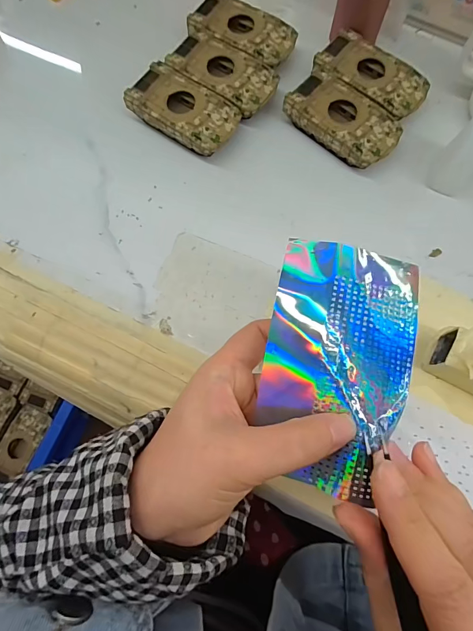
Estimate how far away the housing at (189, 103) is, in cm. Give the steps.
Endpoints: (136, 82), (230, 138)
True size ≈ 9.6 cm
Apparent size = √((230 - 136)² + (138 - 82)²) = 109 px
Focal length ≈ 360 px
Depth = focal length × true size / apparent size = 360 × 9.6 / 109 = 31.7 cm
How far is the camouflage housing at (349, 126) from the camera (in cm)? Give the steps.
Endpoints: (297, 86), (389, 154)
True size ≈ 9.9 cm
Apparent size = √((389 - 297)² + (154 - 86)²) = 114 px
Depth = focal length × true size / apparent size = 360 × 9.9 / 114 = 31.3 cm
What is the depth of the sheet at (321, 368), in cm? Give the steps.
Endpoints: (360, 247), (316, 488)
True size ≈ 12.3 cm
Apparent size = √((360 - 316)² + (488 - 247)²) = 245 px
Depth = focal length × true size / apparent size = 360 × 12.3 / 245 = 18.1 cm
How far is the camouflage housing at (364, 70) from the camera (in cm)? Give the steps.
Endpoints: (325, 47), (422, 104)
True size ≈ 10.1 cm
Apparent size = √((422 - 325)² + (104 - 47)²) = 113 px
Depth = focal length × true size / apparent size = 360 × 10.1 / 113 = 32.2 cm
